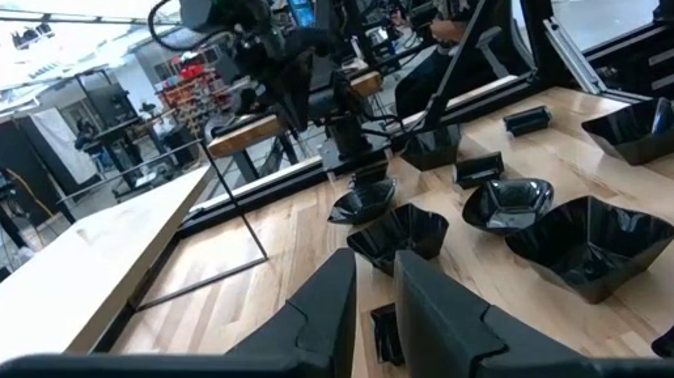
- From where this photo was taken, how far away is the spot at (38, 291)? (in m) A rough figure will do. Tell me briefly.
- 0.34 meters from the camera.
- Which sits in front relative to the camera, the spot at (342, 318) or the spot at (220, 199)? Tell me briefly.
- The spot at (342, 318), it seems.
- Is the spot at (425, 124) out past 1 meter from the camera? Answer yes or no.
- no
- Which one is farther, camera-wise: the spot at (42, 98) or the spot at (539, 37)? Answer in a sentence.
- The spot at (42, 98) is deeper.
